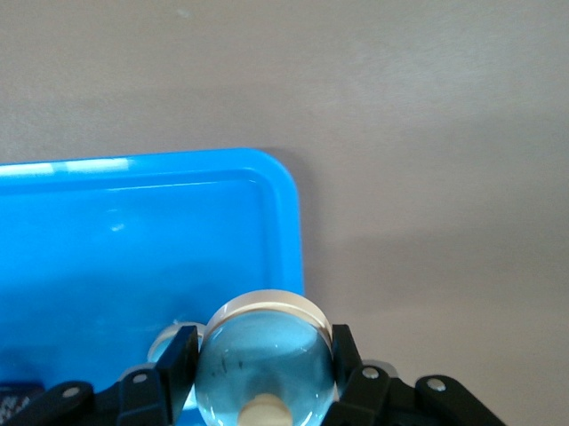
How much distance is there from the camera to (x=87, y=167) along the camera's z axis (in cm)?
22.1

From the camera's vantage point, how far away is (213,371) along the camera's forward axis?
13.0cm

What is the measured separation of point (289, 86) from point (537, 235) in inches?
8.98

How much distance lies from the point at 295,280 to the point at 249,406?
0.130 m

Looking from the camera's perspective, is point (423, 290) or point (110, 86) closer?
point (110, 86)

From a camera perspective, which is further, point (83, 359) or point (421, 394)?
point (83, 359)

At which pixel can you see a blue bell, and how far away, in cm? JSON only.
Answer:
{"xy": [264, 365], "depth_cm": 12.6}

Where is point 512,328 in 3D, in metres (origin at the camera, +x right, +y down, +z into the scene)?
(0.194, 0.098, 0.292)

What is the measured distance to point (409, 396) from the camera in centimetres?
10.7

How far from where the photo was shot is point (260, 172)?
22.7cm

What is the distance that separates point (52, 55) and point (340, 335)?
0.265 metres

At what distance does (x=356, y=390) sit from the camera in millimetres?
103

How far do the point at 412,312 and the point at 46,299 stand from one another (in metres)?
0.299

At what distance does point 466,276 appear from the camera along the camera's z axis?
0.919 feet

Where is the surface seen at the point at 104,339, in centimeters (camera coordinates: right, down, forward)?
(-15.2, 10.4, 28.4)

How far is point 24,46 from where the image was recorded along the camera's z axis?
236mm

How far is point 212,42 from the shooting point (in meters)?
0.238
